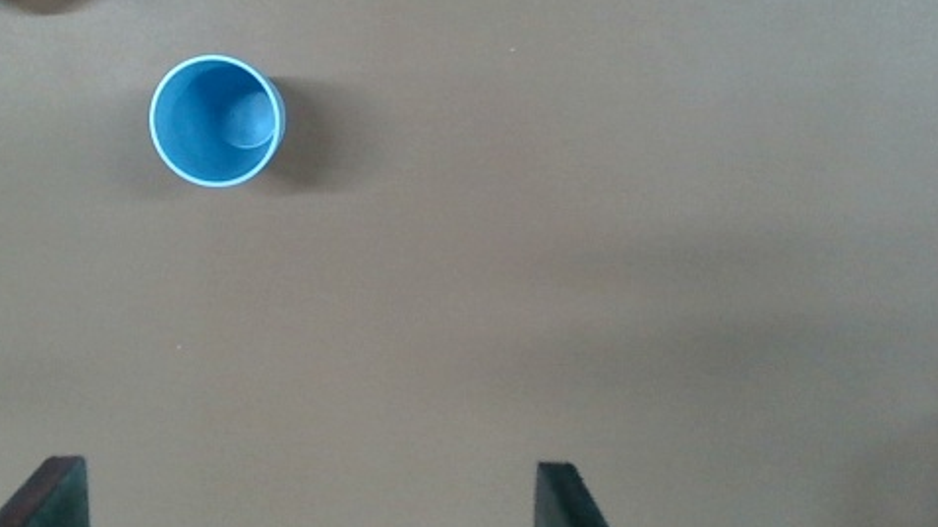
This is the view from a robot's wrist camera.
[request] In this wrist-cam shot, should you move up or down to point straight at the empty cup?
Options: up | down
[reply] up
[request] Which way must you shift to be aligned with the empty cup: left or right?
Options: right | left
[reply] left
[request] How far does the TCP still need to travel forward to reach the level of the empty cup?
Options: 76.8 cm | 40.5 cm | 145.5 cm
[reply] 40.5 cm
